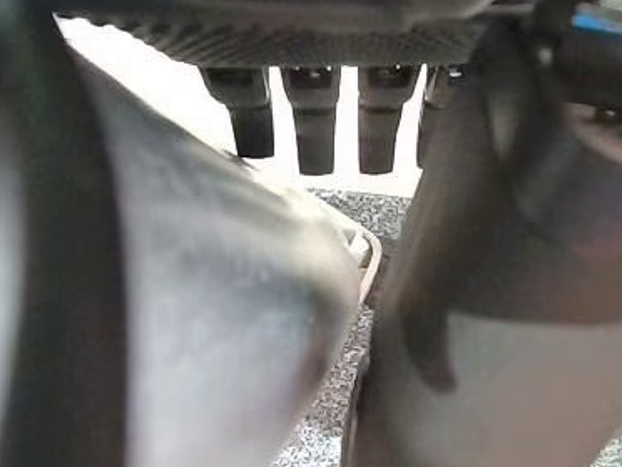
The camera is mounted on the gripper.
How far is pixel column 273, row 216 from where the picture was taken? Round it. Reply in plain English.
Relative to the camera, pixel column 273, row 216 sits at a depth of 10 centimetres.
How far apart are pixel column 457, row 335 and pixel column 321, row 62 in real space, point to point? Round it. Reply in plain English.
Pixel column 457, row 335 and pixel column 321, row 62 are 5 centimetres apart.
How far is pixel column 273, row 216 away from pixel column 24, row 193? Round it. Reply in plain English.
Between pixel column 273, row 216 and pixel column 24, row 193, the distance is 5 centimetres.
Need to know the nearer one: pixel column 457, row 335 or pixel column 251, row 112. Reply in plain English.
Of pixel column 457, row 335 and pixel column 251, row 112, the lower depth value goes to pixel column 457, row 335.
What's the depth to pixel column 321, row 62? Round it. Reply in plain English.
The depth at pixel column 321, row 62 is 9 centimetres.
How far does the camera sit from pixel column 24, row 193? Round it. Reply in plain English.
Pixel column 24, row 193 has a depth from the camera of 6 centimetres.
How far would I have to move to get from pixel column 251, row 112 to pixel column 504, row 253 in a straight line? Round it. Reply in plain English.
From pixel column 251, row 112 to pixel column 504, row 253 it is 10 centimetres.
